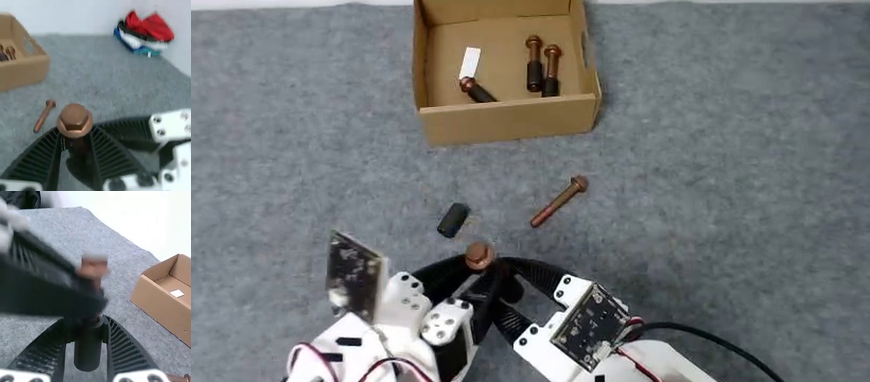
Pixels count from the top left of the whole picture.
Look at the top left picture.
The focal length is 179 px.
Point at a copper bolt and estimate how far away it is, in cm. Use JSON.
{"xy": [75, 118], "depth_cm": 10.9}
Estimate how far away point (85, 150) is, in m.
0.122
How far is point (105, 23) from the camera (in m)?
0.651
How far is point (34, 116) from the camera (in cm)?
32.8
